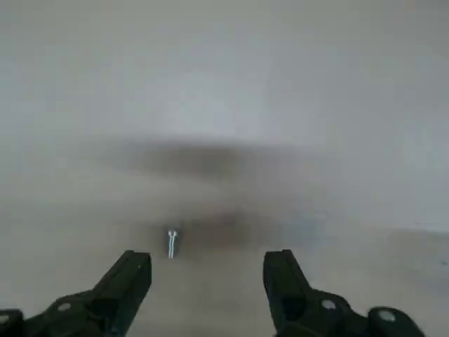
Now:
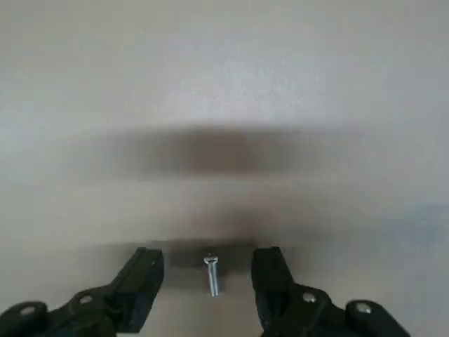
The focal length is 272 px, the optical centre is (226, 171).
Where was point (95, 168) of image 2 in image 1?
[108, 161]
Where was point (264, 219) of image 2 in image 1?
[210, 212]
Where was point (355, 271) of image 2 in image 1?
[260, 253]
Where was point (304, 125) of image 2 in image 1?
[244, 159]
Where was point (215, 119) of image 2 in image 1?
[190, 145]
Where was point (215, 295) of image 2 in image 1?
[170, 258]
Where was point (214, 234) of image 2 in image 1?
[177, 216]
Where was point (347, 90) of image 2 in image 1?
[272, 143]
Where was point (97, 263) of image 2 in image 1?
[95, 223]
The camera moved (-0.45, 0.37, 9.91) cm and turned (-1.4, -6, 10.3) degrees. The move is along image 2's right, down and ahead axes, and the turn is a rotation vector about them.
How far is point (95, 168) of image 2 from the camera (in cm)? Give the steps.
Match in image 1: (108, 161)
Lens distortion: small
Without the rotation = (108, 161) rotated by (1.4, 6, -10.3) degrees = (140, 173)
Shift in x = 140 − 95 = 45 px
Pixels from centre = 140 − 226 = -86 px
Depth = (focal length × move right − pixels from centre × move ahead) ÷ shift = (272 × (-0.45) − (-86) × 9.91) ÷ 45 = (-122.4 − (-852.26)) ÷ 45 = 729.86 ÷ 45 = 16.2 cm
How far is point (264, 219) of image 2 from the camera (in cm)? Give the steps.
Match in image 1: (210, 212)
Lens distortion: small
Without the rotation = (210, 212) rotated by (1.4, 6, -10.3) degrees = (245, 205)
Shift in x = 245 − 264 = -19 px
Pixels from centre = 245 − 226 = 19 px
Depth = (focal length × move right − pixels from centre × move ahead) ÷ shift = (272 × (-0.45) − 19 × 9.91) ÷ (-19) = (-122.4 − 188.29) ÷ (-19) = -310.69 ÷ (-19) = 16.4 cm
